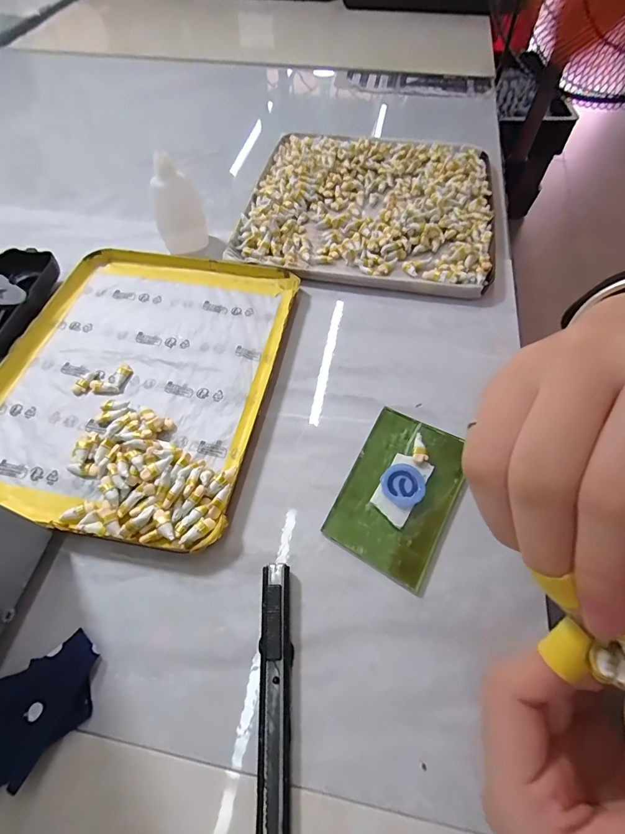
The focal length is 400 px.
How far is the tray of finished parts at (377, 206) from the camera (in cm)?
40.1
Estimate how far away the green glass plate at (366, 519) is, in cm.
25.5
